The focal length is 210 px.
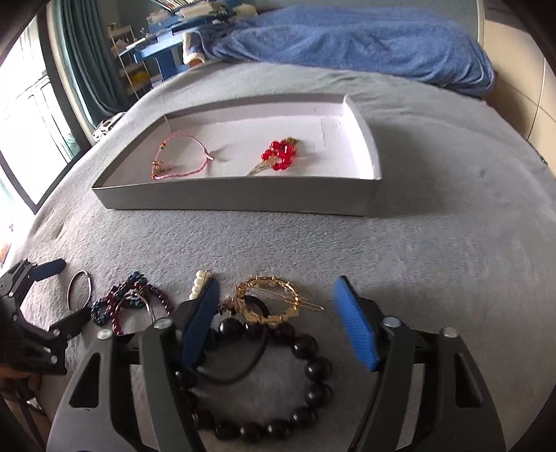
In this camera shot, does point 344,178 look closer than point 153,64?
Yes

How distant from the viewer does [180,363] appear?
57 mm

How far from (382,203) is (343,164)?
5.7cm

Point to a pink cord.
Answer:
[180, 156]

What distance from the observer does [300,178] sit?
13.6 centimetres

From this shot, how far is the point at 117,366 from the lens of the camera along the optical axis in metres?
0.048

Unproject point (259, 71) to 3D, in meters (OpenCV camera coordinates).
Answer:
(-0.052, -0.496, 0.545)

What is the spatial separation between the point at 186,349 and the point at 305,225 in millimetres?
119

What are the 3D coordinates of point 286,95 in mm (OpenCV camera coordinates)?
(15, -184, 254)

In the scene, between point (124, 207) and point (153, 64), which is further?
point (153, 64)

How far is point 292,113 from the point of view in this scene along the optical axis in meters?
0.271

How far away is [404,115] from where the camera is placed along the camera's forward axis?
0.934ft

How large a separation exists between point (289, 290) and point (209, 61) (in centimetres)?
101.0

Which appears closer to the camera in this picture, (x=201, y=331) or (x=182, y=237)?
(x=201, y=331)

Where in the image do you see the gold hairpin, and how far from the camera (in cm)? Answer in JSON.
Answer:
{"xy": [267, 301], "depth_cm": 12.6}

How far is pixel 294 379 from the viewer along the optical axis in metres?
0.094

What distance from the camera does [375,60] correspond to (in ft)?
1.791

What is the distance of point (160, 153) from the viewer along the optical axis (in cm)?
26.5

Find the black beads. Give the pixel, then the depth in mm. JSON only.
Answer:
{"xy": [309, 348], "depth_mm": 98}

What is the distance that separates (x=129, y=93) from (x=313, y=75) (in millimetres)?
1983
